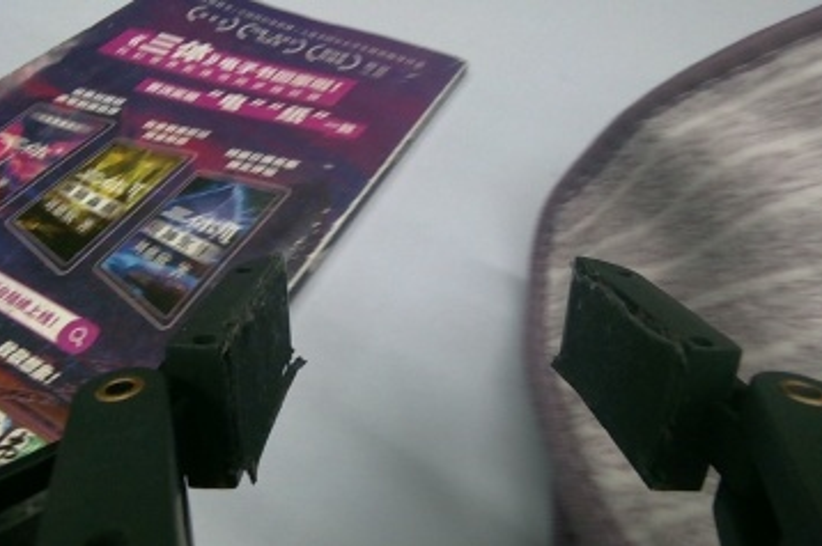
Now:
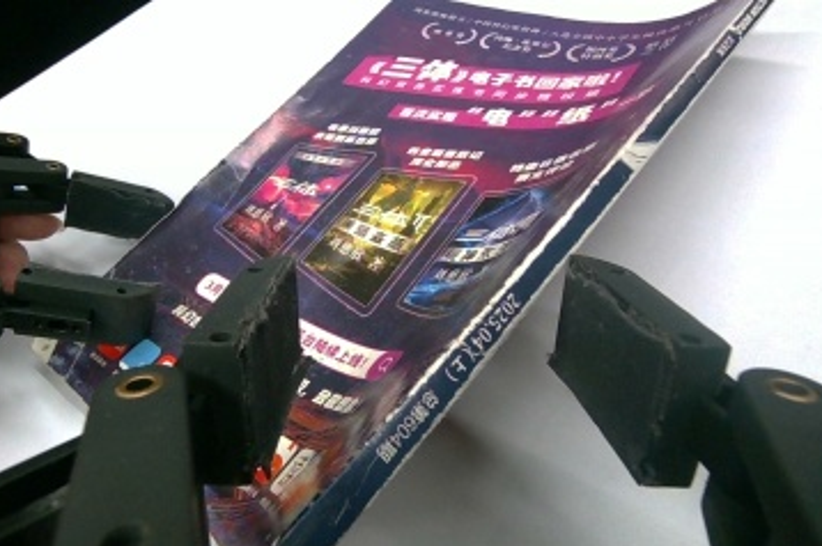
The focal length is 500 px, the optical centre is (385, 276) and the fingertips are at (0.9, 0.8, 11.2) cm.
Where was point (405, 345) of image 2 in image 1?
[99, 317]
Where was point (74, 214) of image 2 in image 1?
out of view
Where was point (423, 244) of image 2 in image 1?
[133, 211]
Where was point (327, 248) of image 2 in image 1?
[42, 209]
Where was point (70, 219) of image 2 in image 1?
out of view
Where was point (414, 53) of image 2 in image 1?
[175, 32]
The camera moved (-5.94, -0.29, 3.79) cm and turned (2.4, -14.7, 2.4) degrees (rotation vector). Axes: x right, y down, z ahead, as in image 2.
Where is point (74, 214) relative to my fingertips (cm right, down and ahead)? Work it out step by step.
Match in image 1: out of view, so can't triangulate
Estimated depth ≈ 20.2 cm
Right of the camera = (x - centre x) × depth / focal length = (74 - 385) × 20.2 / 500 = -12.6 cm
Down from the camera = (y - centre y) × depth / focal length = (214 - 276) × 20.2 / 500 = -2.5 cm
From the fingertips = (right, down, depth) - fingertips = (-12.6, -2.5, 20.2) - (0.9, 0.8, 11.2) = (-13.5, -3.3, 9.0) cm
Is that point where the fingertips would close? no
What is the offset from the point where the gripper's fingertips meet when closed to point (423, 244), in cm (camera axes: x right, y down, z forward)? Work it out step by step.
Match in image 1: (133, 211)
Lens distortion: small
With the camera's turn undone = (133, 211) rotated by (-2.4, 14.7, -2.4) degrees = (277, 244)
Disparity in x = 277 - 423 = -146 px
Pixels from centre = 277 - 385 = -108 px
Depth = (focal length × move right - pixels from centre × move ahead) / disparity = (500 × (-5.94) - (-108) × 3.79) / (-146) = (-2970 - (-409.32)) / (-146) = -2560.68 / (-146) = 17.5 cm
Right of the camera = (x - centre x) × depth / focal length = (423 - 385) × 17.5 / 500 = 1.3 cm
Down from the camera = (y - centre y) × depth / focal length = (244 - 276) × 17.5 / 500 = -1.1 cm
From the fingertips = (right, down, depth) - fingertips = (1.3, -1.1, 17.5) - (0.9, 0.8, 11.2) = (0.4, -1.9, 6.3) cm
Is that point where the fingertips would close? no
